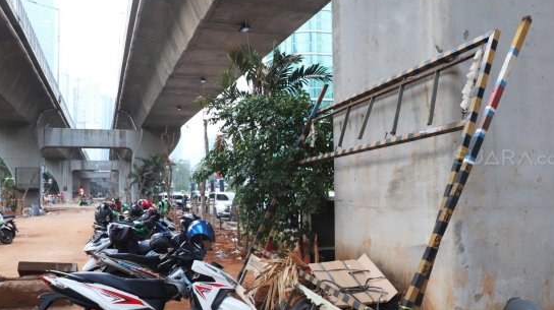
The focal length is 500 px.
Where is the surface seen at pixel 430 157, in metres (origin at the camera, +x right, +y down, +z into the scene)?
(1.24, 0.02, 4.06)

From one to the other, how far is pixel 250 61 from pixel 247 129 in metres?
2.11

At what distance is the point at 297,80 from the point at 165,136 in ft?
71.2

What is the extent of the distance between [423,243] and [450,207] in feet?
3.38

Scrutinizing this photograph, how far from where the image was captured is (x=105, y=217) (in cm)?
1127

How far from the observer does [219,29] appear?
11422mm

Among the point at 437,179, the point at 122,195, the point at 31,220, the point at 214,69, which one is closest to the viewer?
the point at 437,179

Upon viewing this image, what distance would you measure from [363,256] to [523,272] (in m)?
1.38

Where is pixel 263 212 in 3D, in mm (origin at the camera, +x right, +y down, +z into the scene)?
(-184, 772, 6612)

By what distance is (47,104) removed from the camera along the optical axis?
2752cm

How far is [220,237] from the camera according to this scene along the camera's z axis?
596 inches

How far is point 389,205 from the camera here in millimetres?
4576

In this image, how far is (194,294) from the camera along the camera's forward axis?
3.89m

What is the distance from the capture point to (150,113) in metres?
23.7

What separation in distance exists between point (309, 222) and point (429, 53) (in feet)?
9.93

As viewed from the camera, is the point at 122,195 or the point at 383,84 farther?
the point at 122,195

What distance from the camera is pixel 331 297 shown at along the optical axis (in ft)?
13.4

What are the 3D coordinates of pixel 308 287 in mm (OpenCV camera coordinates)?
(287, 1228, 4623)

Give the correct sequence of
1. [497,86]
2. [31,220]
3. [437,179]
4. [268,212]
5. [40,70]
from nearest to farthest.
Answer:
[497,86]
[437,179]
[268,212]
[40,70]
[31,220]

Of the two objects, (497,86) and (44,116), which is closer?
(497,86)

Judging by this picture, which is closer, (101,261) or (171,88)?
(101,261)

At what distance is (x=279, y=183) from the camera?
6.02 m

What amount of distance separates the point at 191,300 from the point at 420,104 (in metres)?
2.49
